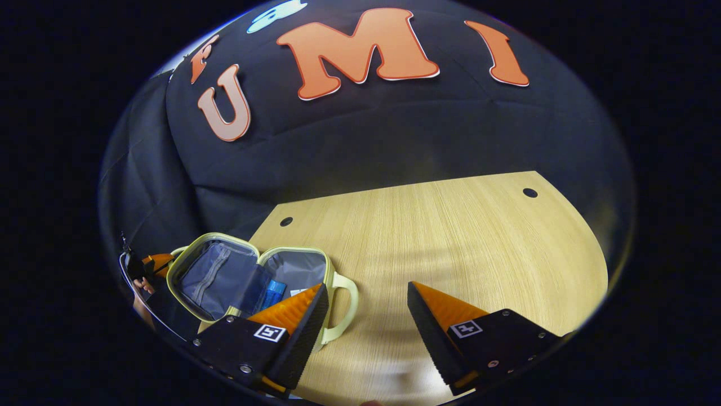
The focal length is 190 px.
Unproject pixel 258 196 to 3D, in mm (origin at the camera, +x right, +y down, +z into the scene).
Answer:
(-437, -56, 675)

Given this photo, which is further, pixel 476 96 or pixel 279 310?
pixel 476 96

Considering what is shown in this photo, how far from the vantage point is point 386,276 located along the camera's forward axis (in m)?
0.35

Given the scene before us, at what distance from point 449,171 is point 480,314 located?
0.52 meters

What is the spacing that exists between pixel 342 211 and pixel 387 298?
0.35m

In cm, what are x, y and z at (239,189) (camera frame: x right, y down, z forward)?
(-53.1, -9.3, 64.6)

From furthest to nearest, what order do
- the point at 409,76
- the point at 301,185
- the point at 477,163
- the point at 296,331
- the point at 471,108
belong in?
the point at 301,185, the point at 477,163, the point at 471,108, the point at 409,76, the point at 296,331

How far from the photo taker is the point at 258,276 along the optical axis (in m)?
0.34

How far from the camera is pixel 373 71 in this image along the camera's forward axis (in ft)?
1.01

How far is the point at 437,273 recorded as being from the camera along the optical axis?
0.32 meters

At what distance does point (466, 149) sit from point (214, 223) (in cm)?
106.9

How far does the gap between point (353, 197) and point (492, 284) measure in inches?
20.04

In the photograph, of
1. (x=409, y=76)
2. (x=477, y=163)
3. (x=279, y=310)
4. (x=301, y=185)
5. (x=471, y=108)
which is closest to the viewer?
(x=279, y=310)

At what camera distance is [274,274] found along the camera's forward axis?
395mm

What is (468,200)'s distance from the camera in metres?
0.46

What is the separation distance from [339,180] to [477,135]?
0.46m

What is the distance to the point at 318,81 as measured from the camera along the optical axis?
33.5 cm

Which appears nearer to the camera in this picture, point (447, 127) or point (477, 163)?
point (447, 127)

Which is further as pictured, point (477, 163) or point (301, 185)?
point (301, 185)

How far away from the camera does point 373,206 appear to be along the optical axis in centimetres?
55.6

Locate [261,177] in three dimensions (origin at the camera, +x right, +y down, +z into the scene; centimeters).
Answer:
(-38.0, -13.0, 60.0)

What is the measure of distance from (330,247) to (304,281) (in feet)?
0.40

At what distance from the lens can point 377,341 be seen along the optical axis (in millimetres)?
230
